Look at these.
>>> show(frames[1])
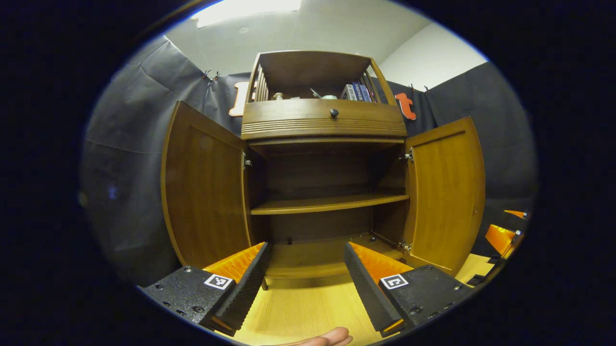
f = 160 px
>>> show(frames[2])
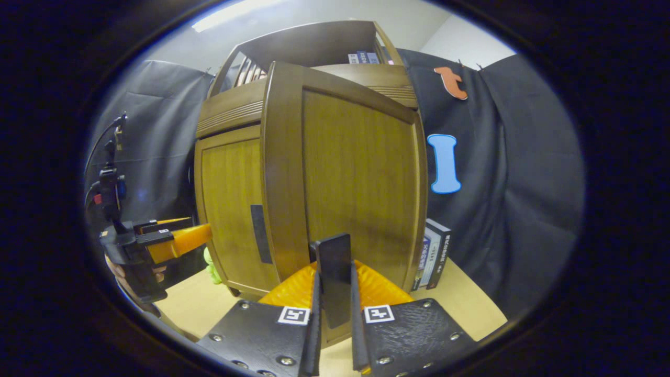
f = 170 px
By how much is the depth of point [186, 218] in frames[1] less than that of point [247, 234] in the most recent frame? 6.6 inches
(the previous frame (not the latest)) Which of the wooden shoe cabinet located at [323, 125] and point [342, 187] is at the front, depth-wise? the wooden shoe cabinet located at [323, 125]
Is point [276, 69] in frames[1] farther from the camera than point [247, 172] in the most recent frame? yes
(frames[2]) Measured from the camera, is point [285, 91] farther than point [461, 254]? no
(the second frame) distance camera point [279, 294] 3.3 inches
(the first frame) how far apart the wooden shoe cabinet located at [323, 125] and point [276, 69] 22.1 inches
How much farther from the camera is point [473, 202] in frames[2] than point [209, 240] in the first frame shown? 15.3 inches
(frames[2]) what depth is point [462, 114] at 22.2 inches
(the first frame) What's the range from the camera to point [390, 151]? 23.0 inches
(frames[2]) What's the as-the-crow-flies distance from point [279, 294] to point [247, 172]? 12.0 inches
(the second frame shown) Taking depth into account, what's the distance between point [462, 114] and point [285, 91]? 33.9 inches
